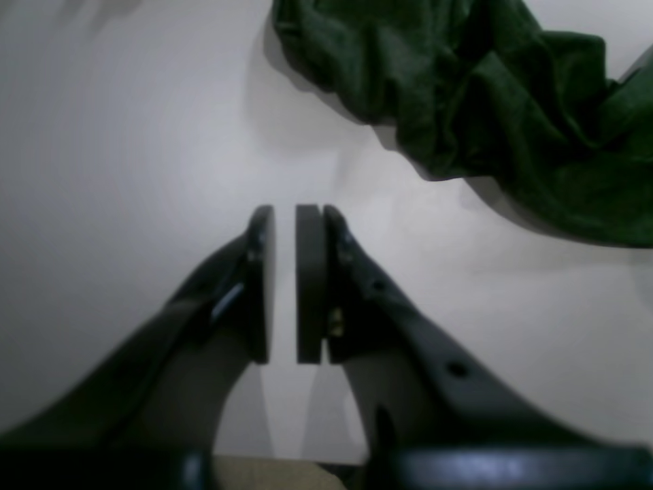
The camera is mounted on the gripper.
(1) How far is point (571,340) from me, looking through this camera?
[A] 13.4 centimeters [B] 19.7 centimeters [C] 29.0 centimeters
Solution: [B]
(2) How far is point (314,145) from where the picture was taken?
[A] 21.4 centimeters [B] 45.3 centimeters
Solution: [A]
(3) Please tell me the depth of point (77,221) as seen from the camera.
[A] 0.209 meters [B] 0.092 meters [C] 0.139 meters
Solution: [A]
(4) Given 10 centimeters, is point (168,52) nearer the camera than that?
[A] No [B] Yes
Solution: [A]
